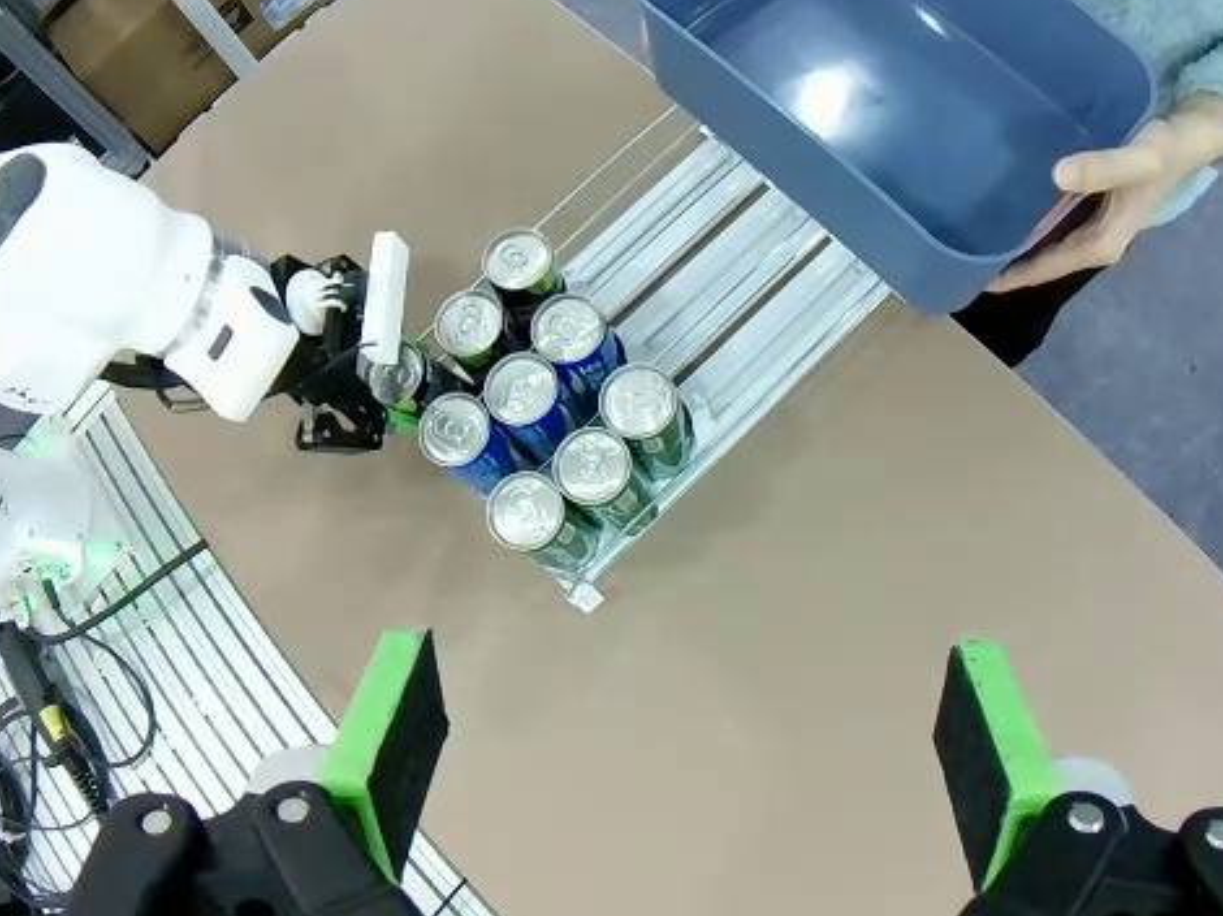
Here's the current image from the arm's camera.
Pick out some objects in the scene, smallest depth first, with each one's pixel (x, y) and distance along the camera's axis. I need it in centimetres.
soda can: [526, 513], 59.6 cm
soda can: [594, 469], 60.1 cm
soda can: [641, 404], 61.2 cm
soda can: [459, 435], 61.7 cm
soda can: [524, 394], 62.0 cm
soda can: [568, 331], 63.3 cm
soda can: [407, 386], 64.9 cm
soda can: [472, 326], 65.9 cm
soda can: [519, 264], 66.8 cm
metal rack: [714, 279], 77.9 cm

